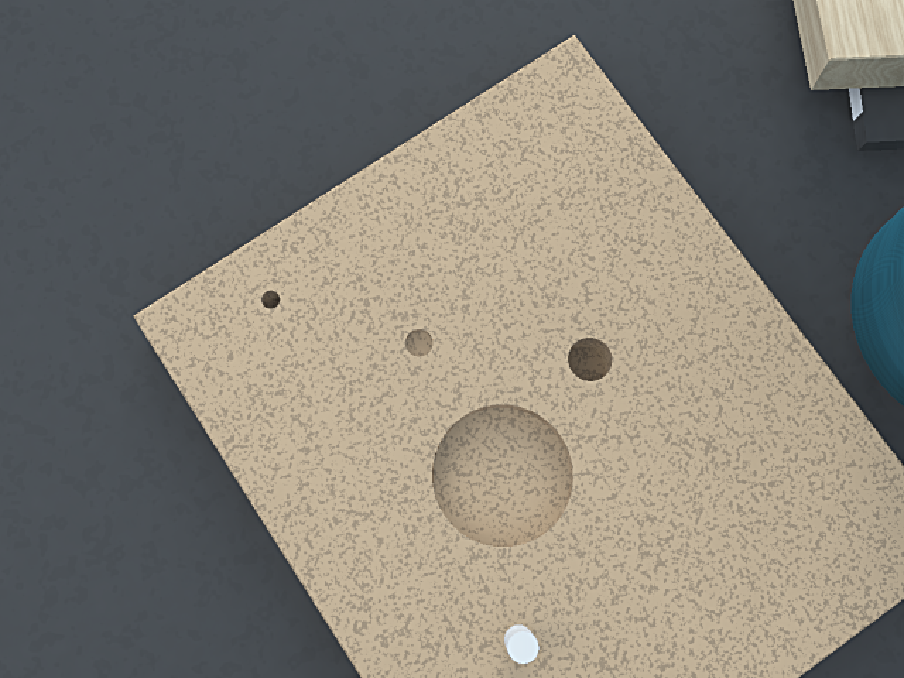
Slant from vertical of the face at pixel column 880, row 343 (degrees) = 5°
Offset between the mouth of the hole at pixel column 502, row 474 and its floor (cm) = 0.7 centimetres
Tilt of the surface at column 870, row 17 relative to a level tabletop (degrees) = 8°
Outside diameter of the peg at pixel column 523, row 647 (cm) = 0.7 centimetres
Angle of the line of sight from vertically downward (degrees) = 11°
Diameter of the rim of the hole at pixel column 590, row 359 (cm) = 1.2 centimetres
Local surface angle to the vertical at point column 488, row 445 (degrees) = 90°
